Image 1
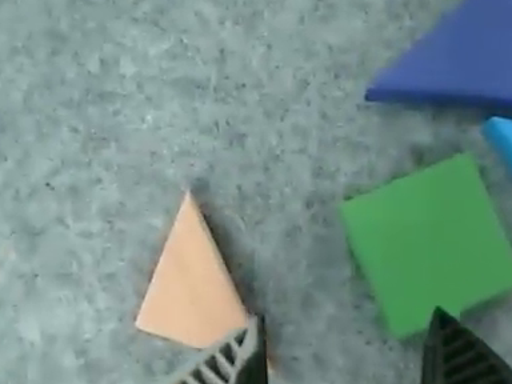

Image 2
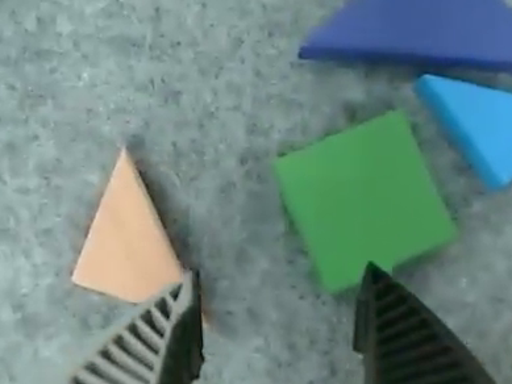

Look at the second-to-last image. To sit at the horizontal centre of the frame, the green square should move left.
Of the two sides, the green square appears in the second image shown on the right.
